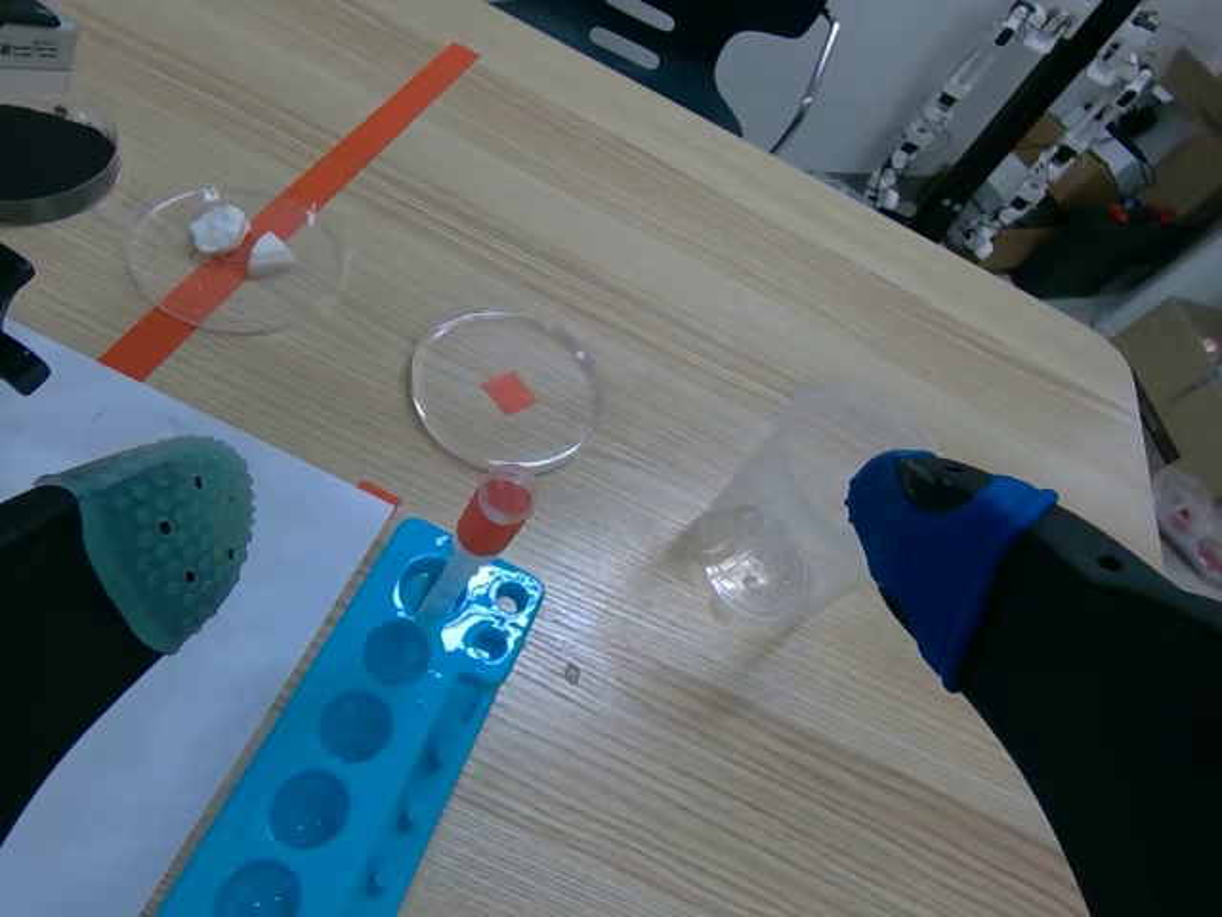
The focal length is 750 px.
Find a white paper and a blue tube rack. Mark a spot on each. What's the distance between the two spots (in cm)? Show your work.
White paper: at (90, 849), depth ≈ 22.1 cm
Blue tube rack: at (325, 826), depth ≈ 18.5 cm
Gap in the image plane ≈ 8.9 cm
Depth gap = 22.1 - 18.5 = 3.6 cm
Total distance = √(gap in the image plane² + depth gap²) = √(8.9² + 3.6²) = 9.6 cm
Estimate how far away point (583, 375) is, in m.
0.38
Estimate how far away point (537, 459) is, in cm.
34.2
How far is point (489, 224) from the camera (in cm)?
40.9
